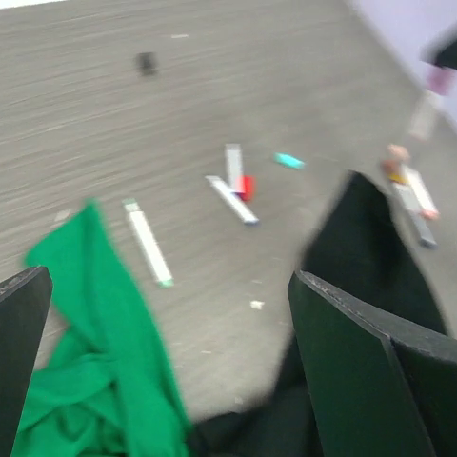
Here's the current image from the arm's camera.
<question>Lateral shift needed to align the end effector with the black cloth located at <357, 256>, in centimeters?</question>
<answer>23.1 cm to the right or so.</answer>
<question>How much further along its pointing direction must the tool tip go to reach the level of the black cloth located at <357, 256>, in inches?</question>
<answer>8.7 in from the fingertips.</answer>
